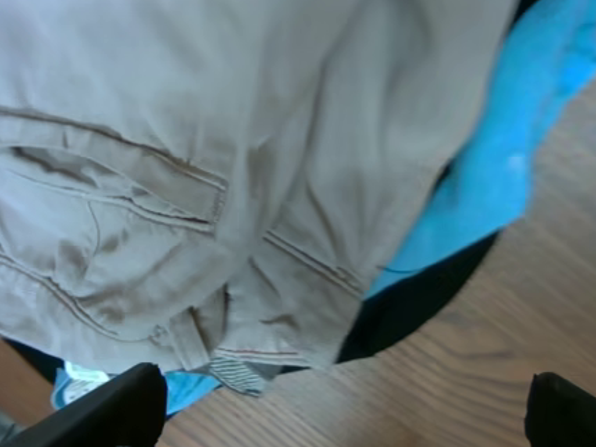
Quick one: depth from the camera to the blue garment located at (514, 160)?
about 7.3 inches
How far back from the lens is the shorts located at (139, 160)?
about 7.3 inches
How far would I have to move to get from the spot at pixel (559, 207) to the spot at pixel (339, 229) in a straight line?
about 4.8 inches
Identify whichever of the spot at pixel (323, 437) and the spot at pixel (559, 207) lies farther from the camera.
the spot at pixel (323, 437)
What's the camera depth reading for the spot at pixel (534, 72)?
about 6.8 inches
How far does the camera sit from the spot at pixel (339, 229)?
about 7.8 inches
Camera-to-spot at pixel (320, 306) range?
about 8.0 inches
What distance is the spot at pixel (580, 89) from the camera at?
about 8.2 inches
